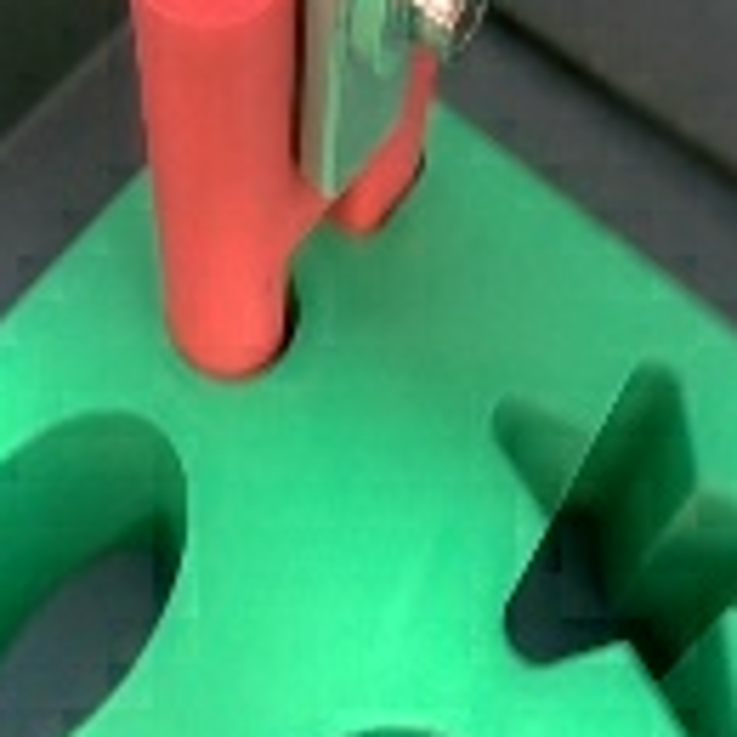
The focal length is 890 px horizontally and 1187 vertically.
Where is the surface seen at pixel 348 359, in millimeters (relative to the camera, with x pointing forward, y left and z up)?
(176, 4, 1)

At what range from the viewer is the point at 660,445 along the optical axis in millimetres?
190

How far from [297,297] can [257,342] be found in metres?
0.018

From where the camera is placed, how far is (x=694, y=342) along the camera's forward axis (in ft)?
0.618

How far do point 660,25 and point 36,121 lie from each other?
187 millimetres

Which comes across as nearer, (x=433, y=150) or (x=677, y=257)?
(x=433, y=150)

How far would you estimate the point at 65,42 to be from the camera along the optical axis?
257 millimetres

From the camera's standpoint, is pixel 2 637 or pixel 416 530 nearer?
pixel 416 530

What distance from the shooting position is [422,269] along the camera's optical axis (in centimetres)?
18.7

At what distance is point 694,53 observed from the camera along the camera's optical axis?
0.880 ft

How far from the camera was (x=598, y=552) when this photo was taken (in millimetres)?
222

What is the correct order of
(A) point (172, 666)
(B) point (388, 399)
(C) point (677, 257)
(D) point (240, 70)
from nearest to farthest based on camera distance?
(D) point (240, 70), (A) point (172, 666), (B) point (388, 399), (C) point (677, 257)

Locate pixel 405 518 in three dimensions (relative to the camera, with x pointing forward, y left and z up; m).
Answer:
(0.164, -0.006, -0.020)

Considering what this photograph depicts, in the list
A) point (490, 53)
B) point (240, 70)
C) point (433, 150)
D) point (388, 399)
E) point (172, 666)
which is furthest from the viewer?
point (490, 53)

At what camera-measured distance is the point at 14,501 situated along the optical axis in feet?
0.544

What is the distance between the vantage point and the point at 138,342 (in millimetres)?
171

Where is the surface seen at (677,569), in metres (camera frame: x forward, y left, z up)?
(0.195, -0.062, -0.030)

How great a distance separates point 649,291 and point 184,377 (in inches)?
3.79

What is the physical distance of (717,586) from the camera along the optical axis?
0.192 m

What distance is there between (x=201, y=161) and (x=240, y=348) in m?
0.044

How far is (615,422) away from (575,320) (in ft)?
0.067

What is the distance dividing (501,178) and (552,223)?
0.52 inches

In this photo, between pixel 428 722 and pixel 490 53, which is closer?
pixel 428 722
